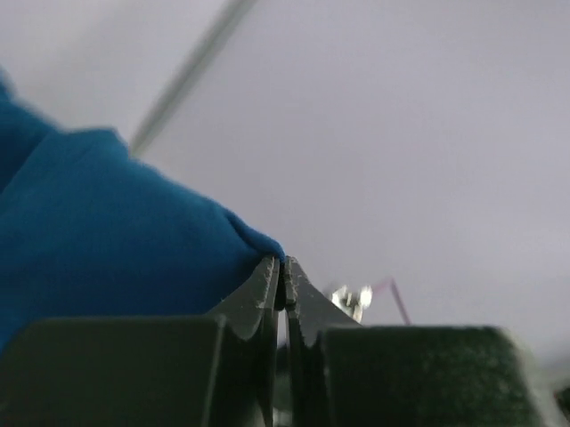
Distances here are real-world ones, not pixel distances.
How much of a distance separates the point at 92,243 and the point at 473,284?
0.750 meters

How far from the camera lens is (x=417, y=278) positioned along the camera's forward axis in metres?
0.769

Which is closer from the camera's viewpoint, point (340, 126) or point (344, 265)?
point (340, 126)

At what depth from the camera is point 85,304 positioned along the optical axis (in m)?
0.173

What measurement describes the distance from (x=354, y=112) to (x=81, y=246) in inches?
25.69

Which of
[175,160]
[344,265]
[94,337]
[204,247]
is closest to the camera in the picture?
[94,337]

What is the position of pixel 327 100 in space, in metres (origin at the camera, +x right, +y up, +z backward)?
(0.088, 0.250, -0.748)

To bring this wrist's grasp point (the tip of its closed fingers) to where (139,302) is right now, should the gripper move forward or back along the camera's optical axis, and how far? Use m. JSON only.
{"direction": "forward", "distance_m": 0.022}

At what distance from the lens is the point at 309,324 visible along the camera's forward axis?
7.7 cm

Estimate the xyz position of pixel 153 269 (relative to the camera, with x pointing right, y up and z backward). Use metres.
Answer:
(-0.066, -0.026, -0.171)

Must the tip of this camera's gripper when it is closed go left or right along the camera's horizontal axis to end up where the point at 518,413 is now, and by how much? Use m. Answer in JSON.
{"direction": "right", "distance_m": 0.021}

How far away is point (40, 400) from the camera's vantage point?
29 millimetres

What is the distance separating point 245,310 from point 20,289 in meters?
0.151

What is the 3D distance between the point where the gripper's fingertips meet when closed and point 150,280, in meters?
0.070

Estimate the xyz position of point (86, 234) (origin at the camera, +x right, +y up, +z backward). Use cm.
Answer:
(-10.3, -0.9, -17.8)

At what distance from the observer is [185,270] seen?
169 mm

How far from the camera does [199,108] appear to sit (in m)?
0.870

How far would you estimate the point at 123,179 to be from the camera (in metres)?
0.188

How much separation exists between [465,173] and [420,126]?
128 millimetres

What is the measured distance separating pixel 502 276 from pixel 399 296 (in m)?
0.213

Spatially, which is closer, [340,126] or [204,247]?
[204,247]

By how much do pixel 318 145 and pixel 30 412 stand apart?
77.6 centimetres

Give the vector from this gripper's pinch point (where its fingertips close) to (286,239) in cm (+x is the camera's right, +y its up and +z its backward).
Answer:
(0.2, -3.8, -71.8)

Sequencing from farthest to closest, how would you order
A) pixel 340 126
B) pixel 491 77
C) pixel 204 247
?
1. pixel 340 126
2. pixel 491 77
3. pixel 204 247

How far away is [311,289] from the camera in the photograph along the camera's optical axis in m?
0.103

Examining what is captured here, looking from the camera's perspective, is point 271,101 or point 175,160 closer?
point 271,101

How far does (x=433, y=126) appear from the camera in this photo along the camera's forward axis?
26.83 inches
